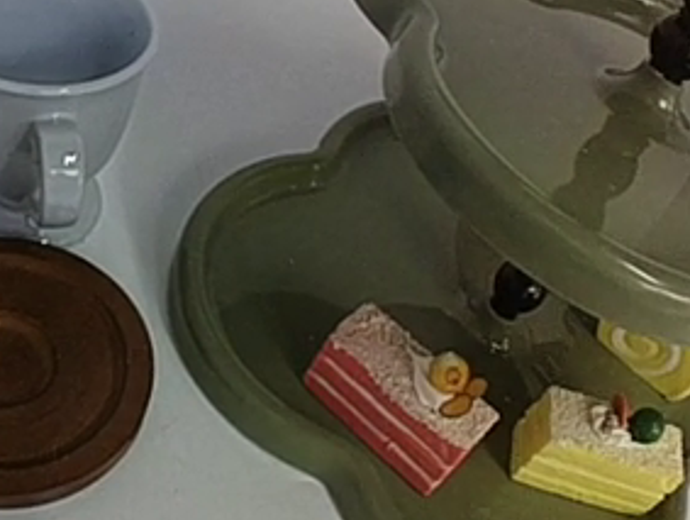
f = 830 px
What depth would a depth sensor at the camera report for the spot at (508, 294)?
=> ~13.9 inches.
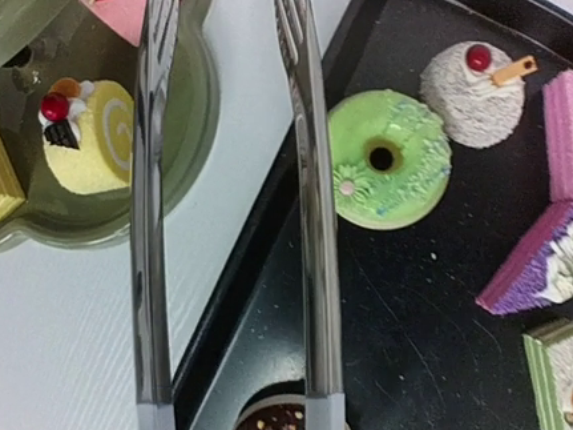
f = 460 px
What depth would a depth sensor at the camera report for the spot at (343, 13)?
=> ~8.8 inches.
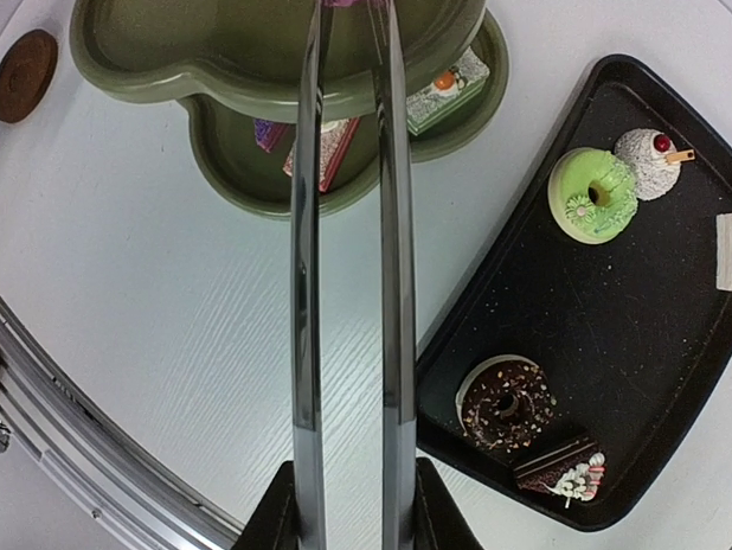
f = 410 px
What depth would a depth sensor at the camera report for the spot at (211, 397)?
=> ~11.8 inches.
